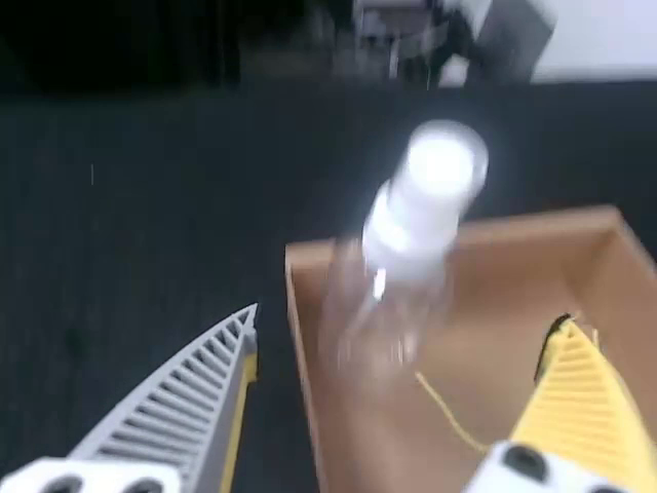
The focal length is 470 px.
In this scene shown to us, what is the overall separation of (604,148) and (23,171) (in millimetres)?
371

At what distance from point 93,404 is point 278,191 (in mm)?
147

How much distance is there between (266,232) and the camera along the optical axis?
0.265 meters

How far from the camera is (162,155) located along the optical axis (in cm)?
29.4

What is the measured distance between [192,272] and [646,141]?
0.312 m

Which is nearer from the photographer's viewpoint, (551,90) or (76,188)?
(76,188)

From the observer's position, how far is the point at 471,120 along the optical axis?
0.324m

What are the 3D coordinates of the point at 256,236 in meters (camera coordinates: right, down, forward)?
(-0.034, -0.002, 0.263)

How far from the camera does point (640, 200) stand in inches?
11.38

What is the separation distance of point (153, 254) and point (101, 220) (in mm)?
40

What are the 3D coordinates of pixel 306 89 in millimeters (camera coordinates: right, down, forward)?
(-7, -108, 336)

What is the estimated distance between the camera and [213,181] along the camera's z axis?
11.20 inches

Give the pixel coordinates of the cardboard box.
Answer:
(300, 340)

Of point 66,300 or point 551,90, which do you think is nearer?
point 66,300

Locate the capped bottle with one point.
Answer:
(406,258)

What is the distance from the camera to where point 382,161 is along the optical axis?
0.985 feet

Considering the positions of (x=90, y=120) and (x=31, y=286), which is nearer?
(x=31, y=286)

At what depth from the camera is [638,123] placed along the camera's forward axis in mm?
329

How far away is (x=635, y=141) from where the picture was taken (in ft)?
1.046
